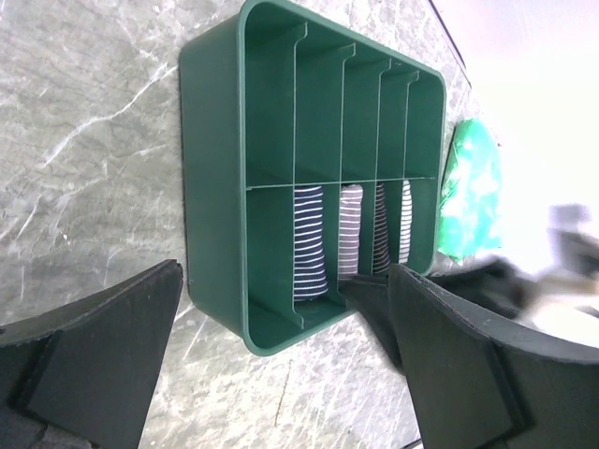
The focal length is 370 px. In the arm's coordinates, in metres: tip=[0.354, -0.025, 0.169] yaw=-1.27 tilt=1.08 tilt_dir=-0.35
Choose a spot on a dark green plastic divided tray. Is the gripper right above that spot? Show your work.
Dark green plastic divided tray: pixel (294, 100)
Spot straight below the gripper: (121, 234)
Offset right in the picture ≈ 0.098 m
Offset up in the picture ≈ 0.097 m
Picture right, in the arm's axes = (cos(yaw), sin(yaw)) = (cos(-1.27), sin(-1.27)) = (0.296, -0.955)
Picture up, in the arm's axes = (-sin(yaw), cos(yaw)) = (0.955, 0.296)
Move = offset right × picture right + offset up × picture up = 0.098 × (0.296, -0.955) + 0.097 × (0.955, 0.296) = (0.122, -0.065) m
Goal = tip + move = (0.354, -0.025) + (0.122, -0.065) = (0.476, -0.090) m
Length of the move = √(0.122² + (-0.065)²) = 0.138 m
Lined up (within 0.02 m)? 0.138 ≥ 0.02, so no
